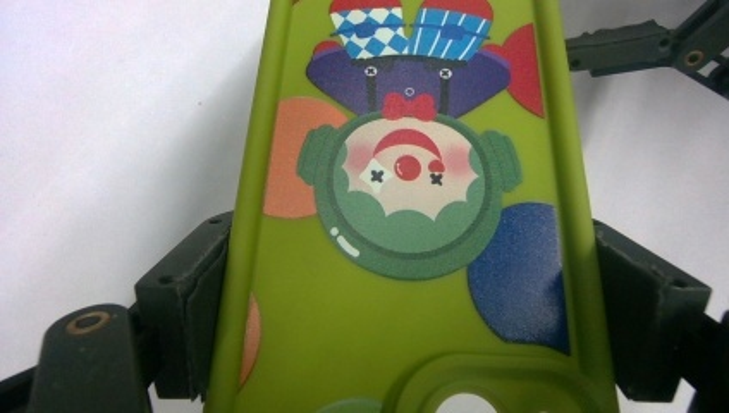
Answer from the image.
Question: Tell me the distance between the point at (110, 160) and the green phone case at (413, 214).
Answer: About 5.6 in

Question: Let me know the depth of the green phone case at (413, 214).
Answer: About 2.8 in

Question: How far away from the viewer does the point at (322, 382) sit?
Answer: About 2.4 in

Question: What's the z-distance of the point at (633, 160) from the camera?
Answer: About 7.4 in

